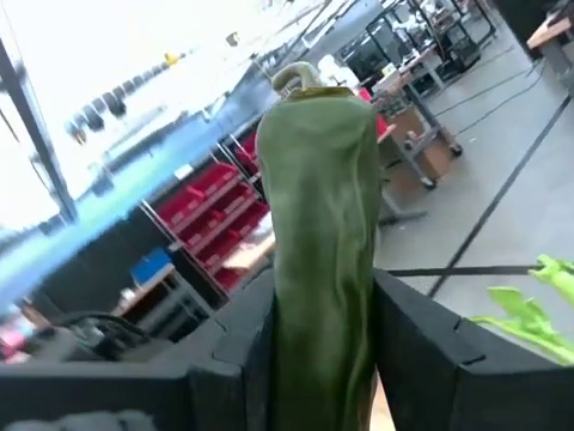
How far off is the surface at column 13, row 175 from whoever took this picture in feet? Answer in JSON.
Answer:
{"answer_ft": 12.0}
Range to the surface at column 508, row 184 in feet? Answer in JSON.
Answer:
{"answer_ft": 8.9}
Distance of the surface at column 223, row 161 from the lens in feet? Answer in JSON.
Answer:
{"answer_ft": 16.0}
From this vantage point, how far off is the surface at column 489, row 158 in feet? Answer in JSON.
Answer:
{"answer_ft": 10.7}
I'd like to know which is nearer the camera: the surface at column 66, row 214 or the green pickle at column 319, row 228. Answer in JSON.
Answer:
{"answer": "green pickle at column 319, row 228"}
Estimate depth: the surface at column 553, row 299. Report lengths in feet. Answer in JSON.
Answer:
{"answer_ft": 5.5}
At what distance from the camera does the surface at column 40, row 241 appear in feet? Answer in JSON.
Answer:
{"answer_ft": 13.9}
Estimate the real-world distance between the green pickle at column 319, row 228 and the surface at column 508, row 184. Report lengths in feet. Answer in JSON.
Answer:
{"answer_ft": 10.0}
